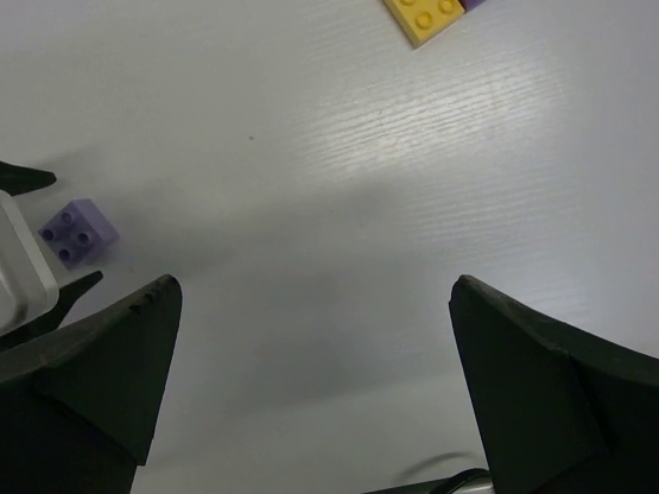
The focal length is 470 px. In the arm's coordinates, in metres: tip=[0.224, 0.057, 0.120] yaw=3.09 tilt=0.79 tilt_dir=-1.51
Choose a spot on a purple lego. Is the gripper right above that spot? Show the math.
Purple lego: at (78, 233)
Where the gripper would land: (337, 236)
Gap right in the picture ≈ -0.153 m
Gap up in the picture ≈ 0.004 m
Picture right, in the arm's axes = (cos(yaw), sin(yaw)) = (cos(3.09), sin(3.09)) = (-0.999, 0.052)
Picture up, in the arm's axes = (-sin(yaw), cos(yaw)) = (-0.052, -0.999)
Move = gap right · picture right + gap up · picture up = -0.153 · (-0.999, 0.052) + 0.004 · (-0.052, -0.999) = (0.153, -0.012) m
New position = tip + move = (0.224, 0.057) + (0.153, -0.012) = (0.377, 0.045) m
Distance to move = √(0.153² + (-0.012)²) = 0.153 m
Lined up (within 0.02 m)? 0.153 ≥ 0.02, so no
